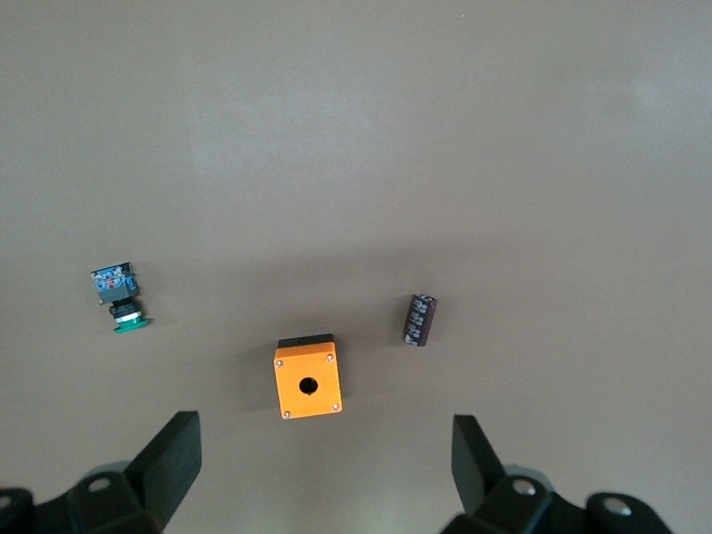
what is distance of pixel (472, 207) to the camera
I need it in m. 0.546
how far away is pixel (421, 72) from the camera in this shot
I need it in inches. 20.0
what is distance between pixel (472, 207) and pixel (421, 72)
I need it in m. 0.174
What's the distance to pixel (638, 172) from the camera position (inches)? 22.0
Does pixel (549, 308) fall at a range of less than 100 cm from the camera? Yes.
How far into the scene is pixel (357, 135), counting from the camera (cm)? 51.5
